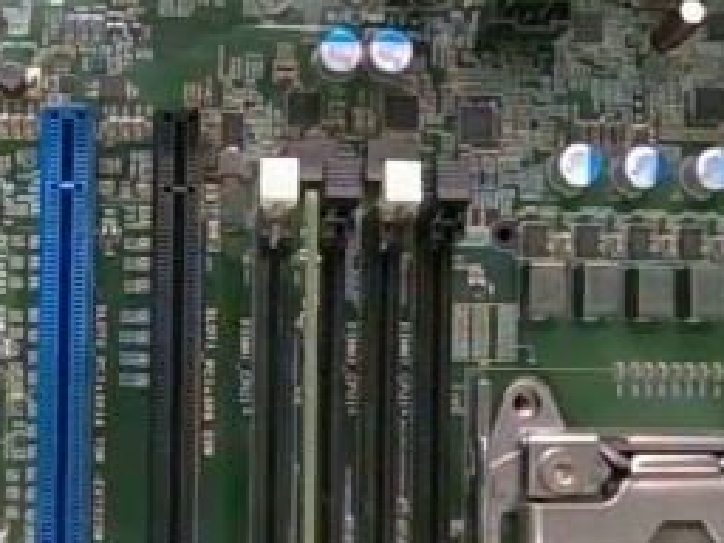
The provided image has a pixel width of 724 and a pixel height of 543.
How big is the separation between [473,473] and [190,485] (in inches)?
2.11

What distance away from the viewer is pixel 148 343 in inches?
8.15

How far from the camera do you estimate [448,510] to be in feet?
0.694

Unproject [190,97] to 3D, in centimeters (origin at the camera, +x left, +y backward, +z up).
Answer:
(3.3, -21.3, 3.3)

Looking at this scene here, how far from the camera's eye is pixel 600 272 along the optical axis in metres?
0.216

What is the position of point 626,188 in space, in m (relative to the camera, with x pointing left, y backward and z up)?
(-0.050, -0.220, 0.015)

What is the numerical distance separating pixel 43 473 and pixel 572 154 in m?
0.114

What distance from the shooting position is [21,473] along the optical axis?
0.202 metres

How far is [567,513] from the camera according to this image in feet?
0.689

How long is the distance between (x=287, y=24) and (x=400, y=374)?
0.071 metres

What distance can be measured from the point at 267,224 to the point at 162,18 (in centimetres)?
4.6

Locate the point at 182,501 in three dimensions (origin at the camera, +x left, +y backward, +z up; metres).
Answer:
(0.033, -0.203, -0.043)

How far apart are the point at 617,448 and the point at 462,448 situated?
3.0cm

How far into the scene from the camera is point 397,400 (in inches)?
8.34

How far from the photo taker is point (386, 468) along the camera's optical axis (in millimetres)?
210

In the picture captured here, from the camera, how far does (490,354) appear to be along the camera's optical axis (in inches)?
8.53

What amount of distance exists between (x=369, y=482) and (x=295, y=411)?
1.9 cm

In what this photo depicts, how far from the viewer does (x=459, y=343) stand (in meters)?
0.216
